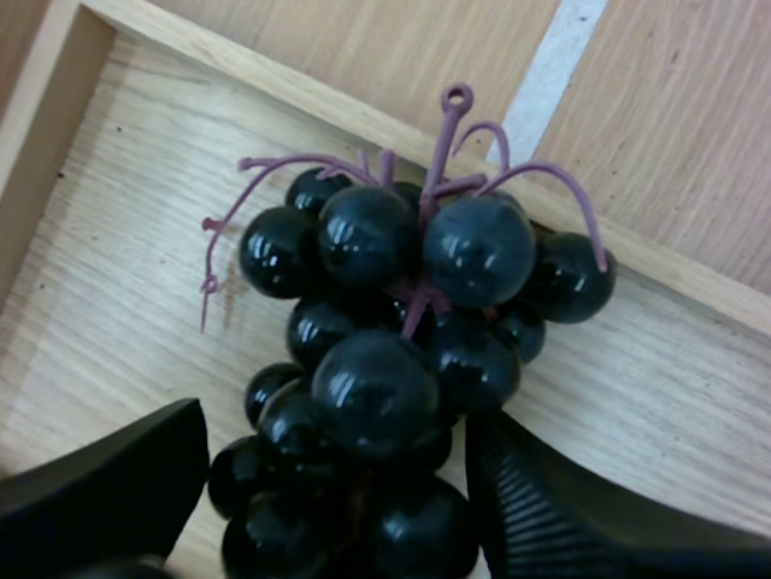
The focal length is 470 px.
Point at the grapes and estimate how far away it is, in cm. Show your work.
Pixel: (386, 350)
Opposite edges: (335, 344), (415, 447)
Size in pixels = √((415 - 335)² + (447 - 344)²) = 130 px
True size ≈ 2.2 cm
Depth = focal length × true size / size in pixels = 470 × 2.2 / 130 = 8.0 cm
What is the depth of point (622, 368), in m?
0.124
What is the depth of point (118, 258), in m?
0.143
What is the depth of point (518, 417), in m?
0.129
